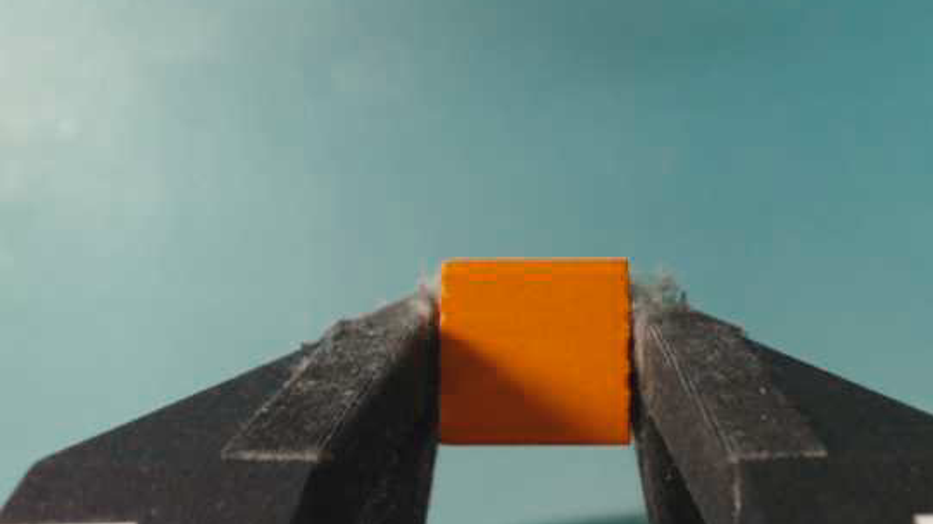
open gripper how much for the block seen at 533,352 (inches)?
0.9 inches
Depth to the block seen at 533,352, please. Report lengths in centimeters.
13.7 centimeters
